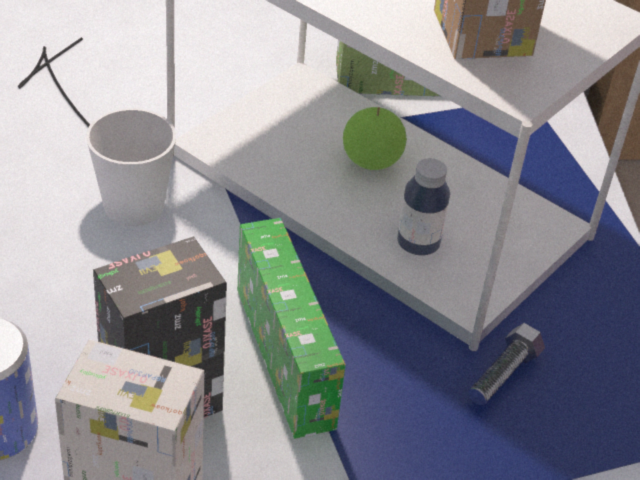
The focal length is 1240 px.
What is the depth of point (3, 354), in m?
1.01
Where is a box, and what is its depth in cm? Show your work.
Pixel: (167, 310)
Edge pixels: (97, 334), (225, 325)
Span in the image = √((225 − 97)² + (334 − 325)²) = 128 px
Actual span ≈ 10.9 cm
Depth = focal length × actual span ÷ span in the image = 1240 × 10.9 ÷ 128 = 105.6 cm
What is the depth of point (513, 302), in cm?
122.7
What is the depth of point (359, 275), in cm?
125.8
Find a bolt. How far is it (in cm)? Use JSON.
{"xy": [501, 369], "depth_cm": 114.9}
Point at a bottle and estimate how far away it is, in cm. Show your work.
Pixel: (424, 208)
Edge pixels: (403, 203), (446, 210)
Span in the image = √((446 − 403)² + (210 − 203)²) = 44 px
Actual span ≈ 4.2 cm
Depth = focal length × actual span ÷ span in the image = 1240 × 4.2 ÷ 44 = 118.4 cm
